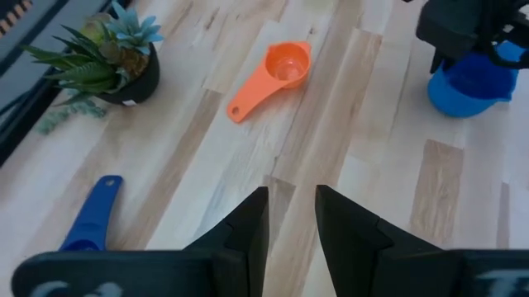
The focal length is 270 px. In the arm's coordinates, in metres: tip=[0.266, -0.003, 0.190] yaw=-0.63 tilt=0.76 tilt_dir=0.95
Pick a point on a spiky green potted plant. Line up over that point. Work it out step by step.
Spiky green potted plant: at (108, 58)
Where the gripper would land: (279, 242)
Gap right in the picture ≈ -0.175 m
Gap up in the picture ≈ 0.172 m
Picture right, in the arm's axes = (cos(yaw), sin(yaw)) = (cos(-0.63), sin(-0.63)) = (0.808, -0.589)
Picture up, in the arm's axes = (-sin(yaw), cos(yaw)) = (0.589, 0.808)
Move = gap right * picture right + gap up * picture up = -0.175 * (0.808, -0.589) + 0.172 * (0.589, 0.808) = (-0.040, 0.242) m
Target = tip + move = (0.266, -0.003) + (-0.040, 0.242) = (0.226, 0.239) m
Distance to move = sqrt((-0.040)^2 + 0.242^2) = 0.245 m
Lined up before moving (within 0.02 m)? 0.245 >= 0.02, so no
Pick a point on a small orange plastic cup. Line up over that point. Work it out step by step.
Small orange plastic cup: at (285, 64)
Where the gripper would land: (279, 242)
Gap right in the picture ≈ 0.013 m
Gap up in the picture ≈ 0.232 m
Picture right, in the arm's axes = (cos(yaw), sin(yaw)) = (cos(-0.63), sin(-0.63)) = (0.808, -0.589)
Picture up, in the arm's axes = (-sin(yaw), cos(yaw)) = (0.589, 0.808)
Move = gap right * picture right + gap up * picture up = 0.013 * (0.808, -0.589) + 0.232 * (0.589, 0.808) = (0.147, 0.180) m
Target = tip + move = (0.266, -0.003) + (0.147, 0.180) = (0.413, 0.177) m
Distance to move = sqrt(0.147^2 + 0.180^2) = 0.232 m
Lined up before moving (within 0.02 m)? 0.232 >= 0.02, so no
